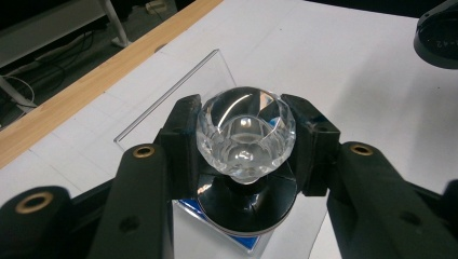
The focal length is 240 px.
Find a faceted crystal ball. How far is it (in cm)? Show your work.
Position in the image: (245, 128)
Edge pixels: (212, 165), (279, 98)
Apparent size = sqrt((279 - 212)**2 + (165 - 98)**2) = 95 px
Physical size ~ 3.7 cm
Depth = focal length * physical size / apparent size = 240 * 3.7 / 95 = 9.3 cm
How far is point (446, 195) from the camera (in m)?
0.064
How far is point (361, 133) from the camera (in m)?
0.274
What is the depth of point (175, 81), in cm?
36.0
